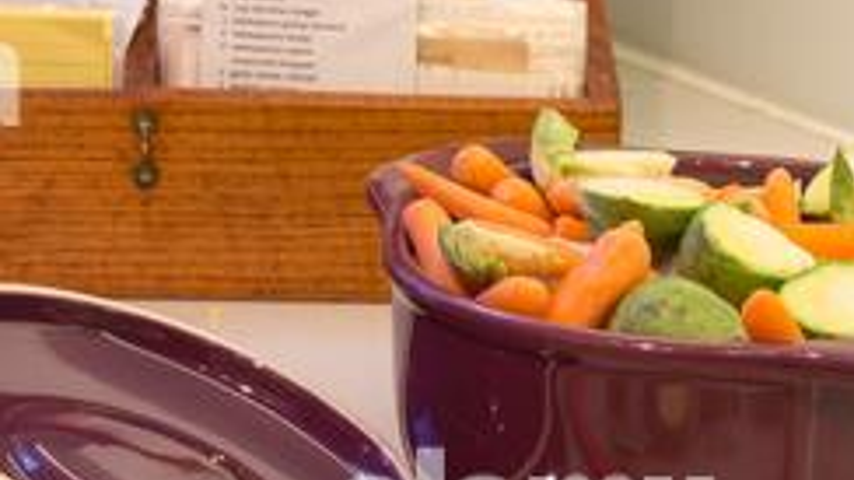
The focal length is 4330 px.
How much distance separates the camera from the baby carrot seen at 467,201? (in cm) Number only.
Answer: 138.0
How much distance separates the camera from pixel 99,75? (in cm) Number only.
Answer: 162.7
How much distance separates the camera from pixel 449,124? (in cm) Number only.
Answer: 162.5
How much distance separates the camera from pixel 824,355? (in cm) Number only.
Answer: 126.4
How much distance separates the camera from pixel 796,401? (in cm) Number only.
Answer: 128.4
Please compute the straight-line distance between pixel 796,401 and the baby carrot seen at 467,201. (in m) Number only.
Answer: 0.154
